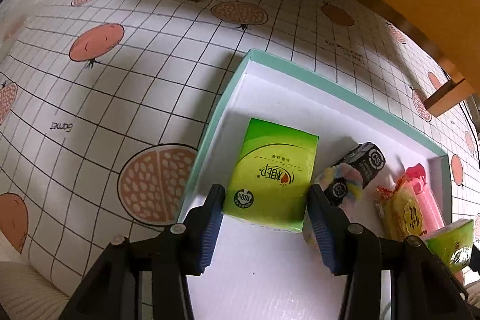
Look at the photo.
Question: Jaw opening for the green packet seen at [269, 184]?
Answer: ~4 centimetres

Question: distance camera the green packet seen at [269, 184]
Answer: ~12 centimetres

